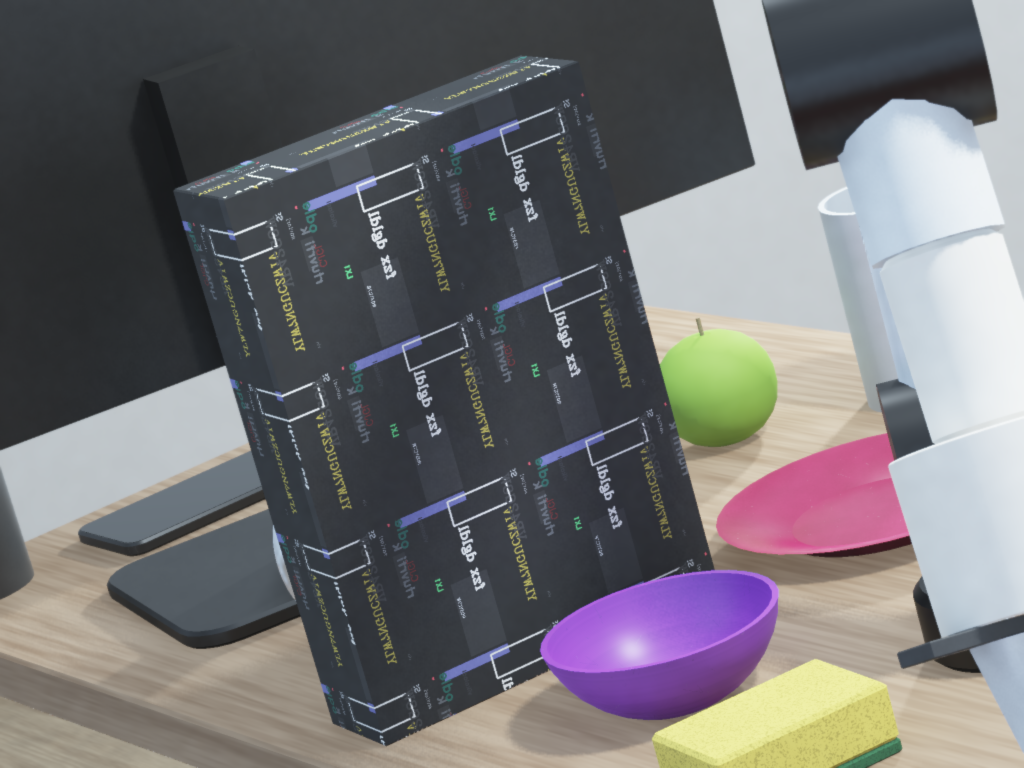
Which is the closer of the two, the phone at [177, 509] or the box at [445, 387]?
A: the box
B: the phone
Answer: A
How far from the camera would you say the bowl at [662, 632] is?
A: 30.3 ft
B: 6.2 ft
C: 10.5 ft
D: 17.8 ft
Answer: B
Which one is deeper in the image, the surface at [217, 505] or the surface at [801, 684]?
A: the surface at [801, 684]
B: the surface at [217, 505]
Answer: B
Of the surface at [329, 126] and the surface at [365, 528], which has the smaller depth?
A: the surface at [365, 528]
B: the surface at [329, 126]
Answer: A
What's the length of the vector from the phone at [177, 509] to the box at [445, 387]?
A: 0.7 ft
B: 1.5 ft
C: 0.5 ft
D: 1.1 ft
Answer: B
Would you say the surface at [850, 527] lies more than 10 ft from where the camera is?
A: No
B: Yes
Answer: A
